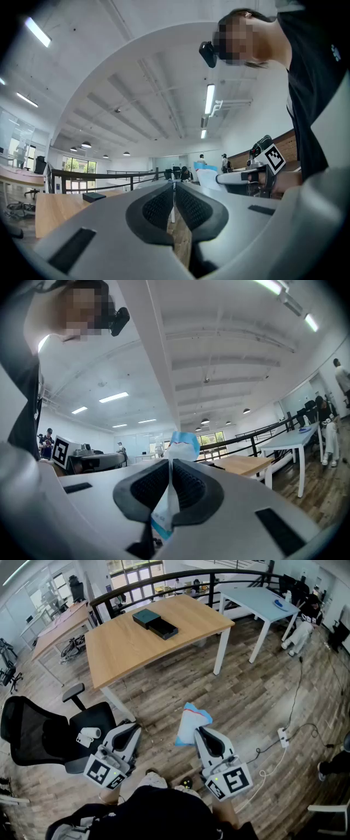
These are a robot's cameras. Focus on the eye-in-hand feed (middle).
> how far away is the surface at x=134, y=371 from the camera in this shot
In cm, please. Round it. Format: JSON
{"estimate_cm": 288}
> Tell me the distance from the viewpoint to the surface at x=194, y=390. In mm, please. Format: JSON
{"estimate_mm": 4707}
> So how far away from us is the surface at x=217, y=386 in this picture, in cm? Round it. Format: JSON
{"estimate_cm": 458}
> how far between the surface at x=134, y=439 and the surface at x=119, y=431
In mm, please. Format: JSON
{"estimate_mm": 1614}
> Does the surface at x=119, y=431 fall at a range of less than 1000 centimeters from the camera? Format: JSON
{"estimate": true}
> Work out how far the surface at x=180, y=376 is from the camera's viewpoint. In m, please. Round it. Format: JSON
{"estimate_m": 3.58}
